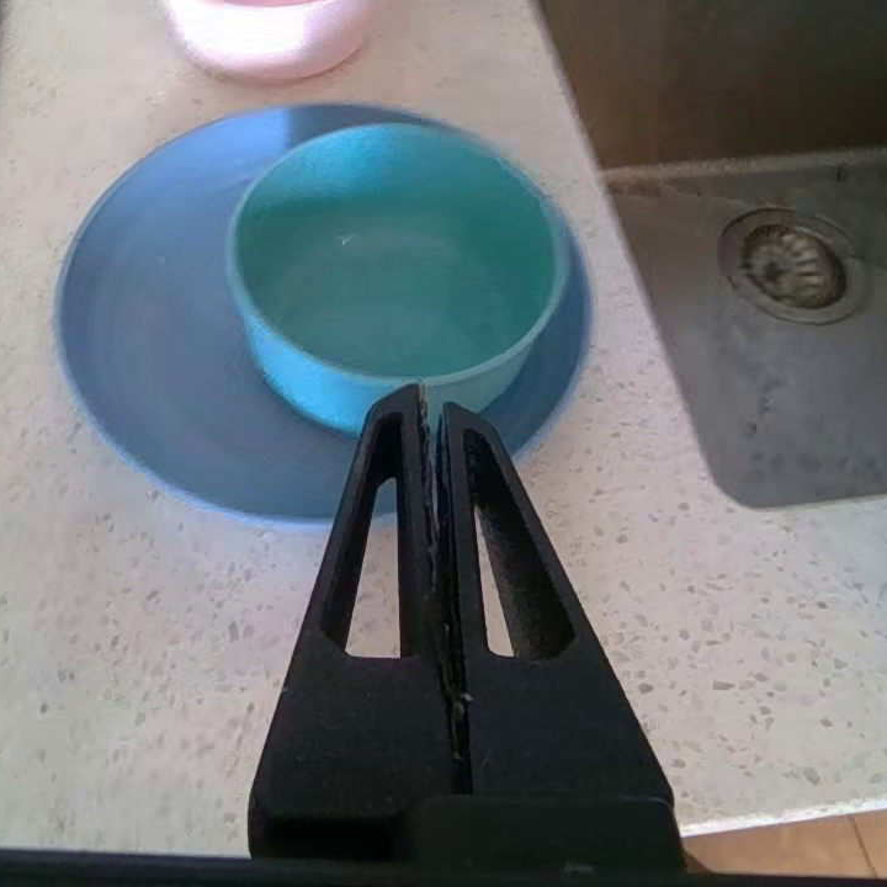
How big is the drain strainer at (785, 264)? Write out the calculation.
Actual size ≈ 10.6 cm
Opposite edges: (719, 246), (856, 284)
Apparent size = √((856 - 719)² + (284 - 246)²) = 142 px
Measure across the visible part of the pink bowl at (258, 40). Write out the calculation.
Actual size ≈ 9.0 cm
Opposite edges: (180, 40), (364, 40)
Apparent size = 364 - 180 = 184 px
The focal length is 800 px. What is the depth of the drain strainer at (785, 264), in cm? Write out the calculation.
Depth = focal length × actual size / apparent size = 800 × 10.6 / 142 = 59.7 cm
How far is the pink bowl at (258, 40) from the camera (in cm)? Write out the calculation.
Depth = focal length × actual size / apparent size = 800 × 9.0 / 184 = 39.1 cm
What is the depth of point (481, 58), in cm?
41.3
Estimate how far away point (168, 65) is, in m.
0.414
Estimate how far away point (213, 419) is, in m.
0.303
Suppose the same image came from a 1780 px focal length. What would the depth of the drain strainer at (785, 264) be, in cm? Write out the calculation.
Depth = focal length × actual size / apparent size = 1780 × 10.6 / 142 = 132.9 cm
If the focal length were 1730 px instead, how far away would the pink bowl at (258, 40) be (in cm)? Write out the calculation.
Depth = focal length × actual size / apparent size = 1730 × 9.0 / 184 = 84.6 cm
